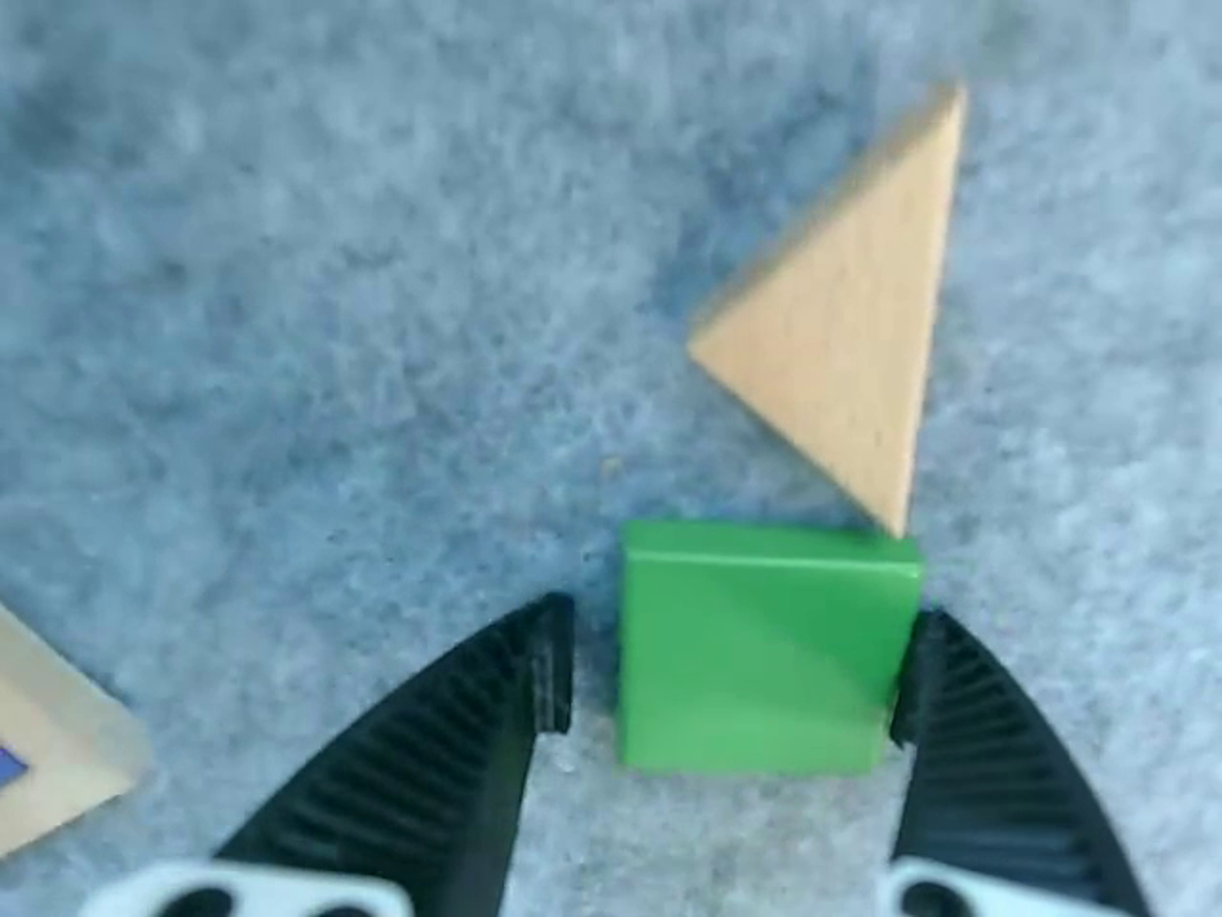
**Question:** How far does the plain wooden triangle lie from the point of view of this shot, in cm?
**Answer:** About 7.9 centimetres.

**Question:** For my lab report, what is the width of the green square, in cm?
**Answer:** About 3.4 centimetres.

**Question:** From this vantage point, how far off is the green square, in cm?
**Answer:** About 10.4 centimetres.

